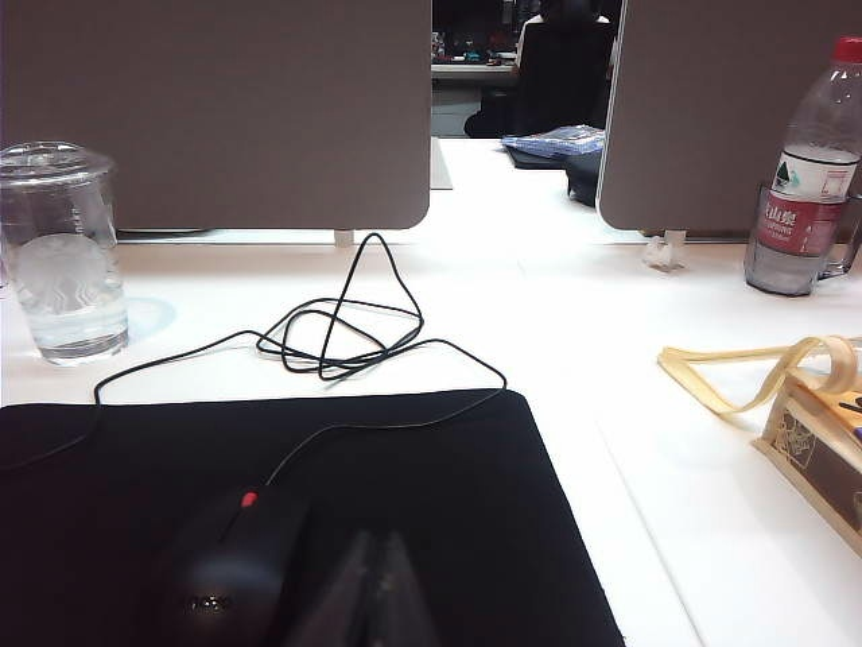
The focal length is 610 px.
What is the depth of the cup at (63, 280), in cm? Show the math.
Actual span ≈ 16.7 cm
Edge pixels: (52, 142), (71, 365)
Span in pixels = √((71 - 52)² + (365 - 142)²) = 224 px
Depth = focal length × actual span / span in pixels = 610 × 16.7 / 224 = 45.5 cm
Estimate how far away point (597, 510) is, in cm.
33.9
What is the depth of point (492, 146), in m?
1.314
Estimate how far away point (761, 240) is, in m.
0.611
